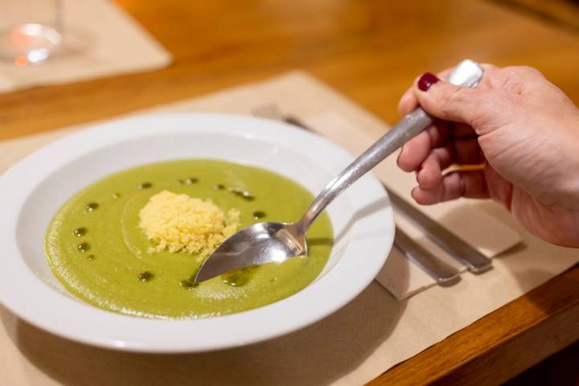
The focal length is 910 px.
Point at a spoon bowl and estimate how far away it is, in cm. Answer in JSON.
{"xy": [255, 248], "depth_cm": 47.7}
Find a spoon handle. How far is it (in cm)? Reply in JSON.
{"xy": [387, 145], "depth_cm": 48.4}
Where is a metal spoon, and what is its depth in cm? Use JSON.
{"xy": [293, 233], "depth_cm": 48.8}
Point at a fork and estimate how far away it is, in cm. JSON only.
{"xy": [400, 235], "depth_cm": 51.3}
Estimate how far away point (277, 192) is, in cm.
53.0
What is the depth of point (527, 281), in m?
0.49
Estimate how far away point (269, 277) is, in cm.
46.3
